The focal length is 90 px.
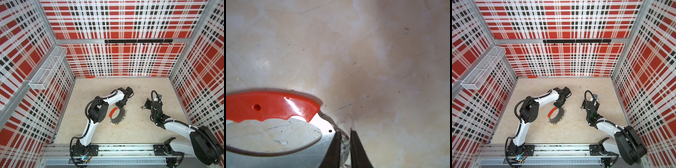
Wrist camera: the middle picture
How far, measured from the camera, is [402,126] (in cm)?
10.9

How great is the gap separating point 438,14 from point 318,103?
5.51 inches

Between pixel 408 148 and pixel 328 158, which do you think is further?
pixel 408 148

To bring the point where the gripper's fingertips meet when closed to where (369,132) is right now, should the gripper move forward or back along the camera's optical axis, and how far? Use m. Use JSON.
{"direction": "forward", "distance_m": 0.018}

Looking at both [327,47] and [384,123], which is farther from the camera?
[384,123]

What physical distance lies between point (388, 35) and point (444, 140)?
0.15 m

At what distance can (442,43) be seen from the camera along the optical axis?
0.280ft

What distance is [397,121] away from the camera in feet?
0.35

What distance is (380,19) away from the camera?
0.08m

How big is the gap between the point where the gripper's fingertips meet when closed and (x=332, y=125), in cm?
2.0

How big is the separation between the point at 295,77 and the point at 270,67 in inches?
0.92

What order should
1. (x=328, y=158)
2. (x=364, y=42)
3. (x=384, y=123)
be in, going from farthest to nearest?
(x=384, y=123), (x=364, y=42), (x=328, y=158)

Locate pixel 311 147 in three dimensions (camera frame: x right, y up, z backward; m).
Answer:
(-0.031, -0.070, -0.115)

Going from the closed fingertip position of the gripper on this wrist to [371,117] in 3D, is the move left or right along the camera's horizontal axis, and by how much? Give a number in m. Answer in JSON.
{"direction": "right", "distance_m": 0.032}

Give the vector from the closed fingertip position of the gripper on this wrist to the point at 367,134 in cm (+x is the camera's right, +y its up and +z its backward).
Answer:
(3.0, -0.8, -1.8)

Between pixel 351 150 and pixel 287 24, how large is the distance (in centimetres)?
10.8

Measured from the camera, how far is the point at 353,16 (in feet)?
0.27

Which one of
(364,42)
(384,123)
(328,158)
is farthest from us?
(384,123)

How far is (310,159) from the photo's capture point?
11.9 centimetres

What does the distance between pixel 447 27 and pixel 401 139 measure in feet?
0.41

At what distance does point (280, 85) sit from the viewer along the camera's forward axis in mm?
98

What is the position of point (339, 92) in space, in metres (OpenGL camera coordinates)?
(0.002, -0.008, -0.099)

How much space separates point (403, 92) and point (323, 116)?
91mm

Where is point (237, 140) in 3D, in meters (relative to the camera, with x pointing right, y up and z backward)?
(-0.111, -0.058, -0.114)

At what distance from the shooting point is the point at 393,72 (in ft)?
0.31

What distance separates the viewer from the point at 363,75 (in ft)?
0.31

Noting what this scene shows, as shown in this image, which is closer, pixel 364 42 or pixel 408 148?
pixel 364 42
